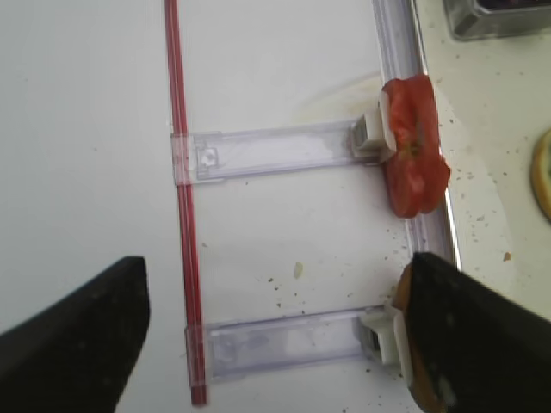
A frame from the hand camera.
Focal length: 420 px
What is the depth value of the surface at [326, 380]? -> about 11.7 inches
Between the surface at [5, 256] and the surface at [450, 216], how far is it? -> about 12.7 inches
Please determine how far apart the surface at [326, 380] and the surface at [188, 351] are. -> about 3.9 inches
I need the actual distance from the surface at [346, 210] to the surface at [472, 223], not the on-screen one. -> about 3.6 inches
